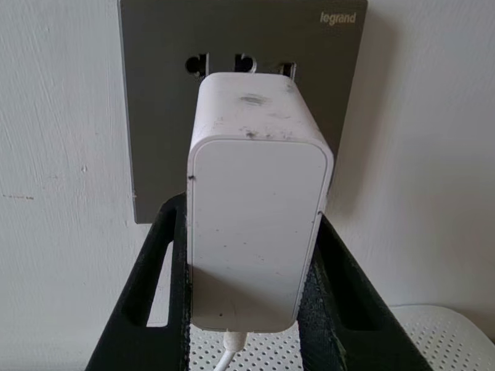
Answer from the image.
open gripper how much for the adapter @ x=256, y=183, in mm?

30 millimetres or so.

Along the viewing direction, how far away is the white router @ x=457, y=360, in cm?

I'd estimate 21.2 centimetres.

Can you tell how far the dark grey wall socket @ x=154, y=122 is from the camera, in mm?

156 millimetres or so.

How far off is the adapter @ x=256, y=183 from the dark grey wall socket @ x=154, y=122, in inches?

Roughly 3.3 inches.

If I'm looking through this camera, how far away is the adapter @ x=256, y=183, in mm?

Estimated at 85 millimetres.

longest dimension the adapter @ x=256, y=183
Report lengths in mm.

It's about 71 millimetres long.

